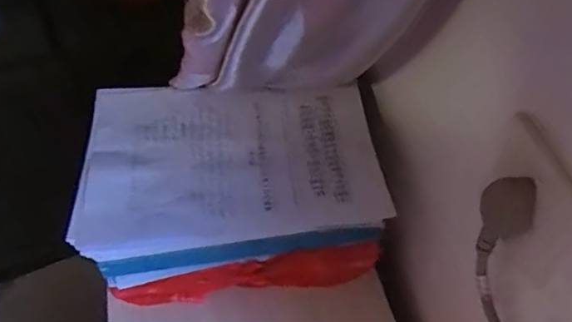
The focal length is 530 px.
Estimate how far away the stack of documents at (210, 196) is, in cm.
60.6
